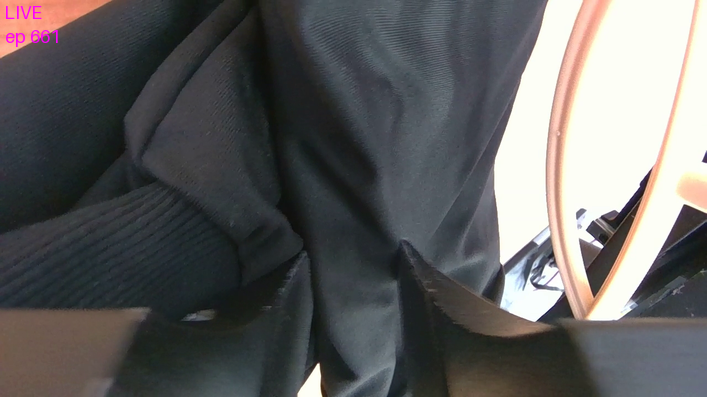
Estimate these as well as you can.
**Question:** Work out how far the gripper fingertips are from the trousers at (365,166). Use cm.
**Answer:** 4.4 cm

